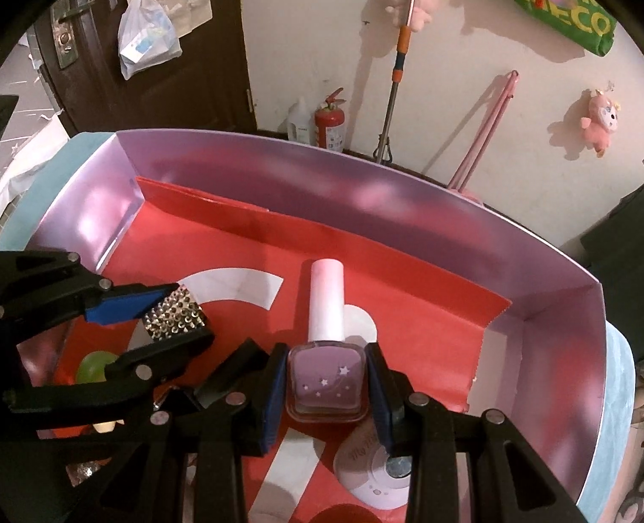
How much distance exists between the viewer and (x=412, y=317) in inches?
5.16

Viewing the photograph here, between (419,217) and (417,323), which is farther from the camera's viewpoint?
(417,323)

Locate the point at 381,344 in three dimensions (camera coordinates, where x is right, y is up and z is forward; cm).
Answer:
(3.1, -4.2, 12.7)

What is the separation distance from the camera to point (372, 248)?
0.126 m

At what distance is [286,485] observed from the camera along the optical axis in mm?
93

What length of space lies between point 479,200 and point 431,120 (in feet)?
1.474

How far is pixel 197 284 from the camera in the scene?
0.143 m

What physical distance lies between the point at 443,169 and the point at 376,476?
1.205 metres

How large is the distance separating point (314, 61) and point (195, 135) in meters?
1.052

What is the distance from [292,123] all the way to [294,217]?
115.4 cm

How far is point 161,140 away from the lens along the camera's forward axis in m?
0.123

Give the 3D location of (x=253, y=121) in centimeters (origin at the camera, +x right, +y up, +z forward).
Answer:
(-36.8, 76.1, 123.3)

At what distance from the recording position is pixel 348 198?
115mm

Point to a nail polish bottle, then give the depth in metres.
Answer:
[325,381], 0.099 metres

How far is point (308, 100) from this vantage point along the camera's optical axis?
102.4cm

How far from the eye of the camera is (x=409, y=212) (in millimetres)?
107

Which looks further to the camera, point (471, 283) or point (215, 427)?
point (471, 283)

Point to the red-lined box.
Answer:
(551, 313)
